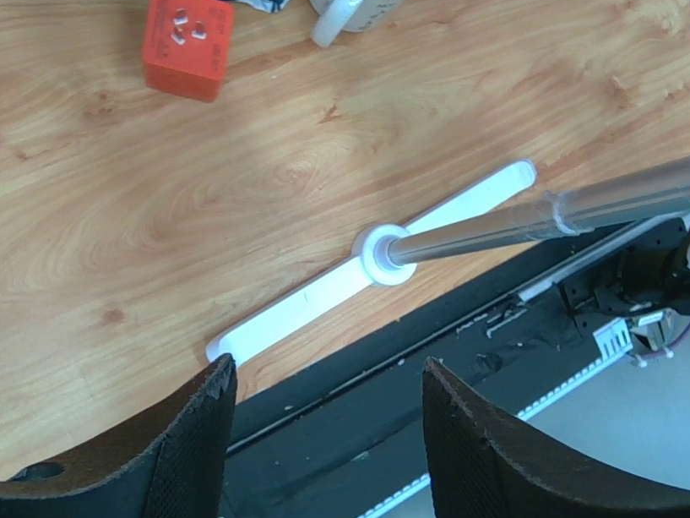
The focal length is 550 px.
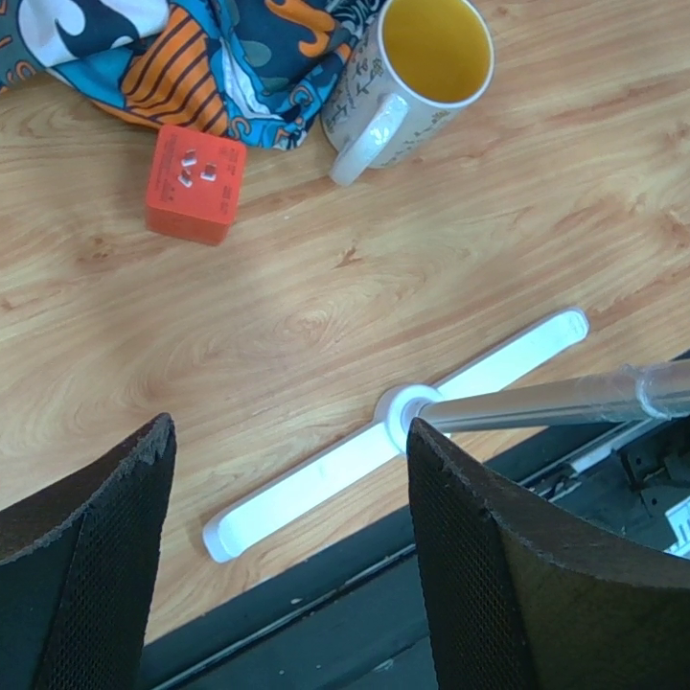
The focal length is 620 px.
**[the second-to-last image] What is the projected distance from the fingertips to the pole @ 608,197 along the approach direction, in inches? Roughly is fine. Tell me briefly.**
Looks like 4 in.

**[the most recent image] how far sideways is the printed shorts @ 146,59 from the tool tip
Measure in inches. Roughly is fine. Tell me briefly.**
4 in left, approximately.

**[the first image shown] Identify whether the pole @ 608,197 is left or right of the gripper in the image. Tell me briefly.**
Right for the pole @ 608,197.

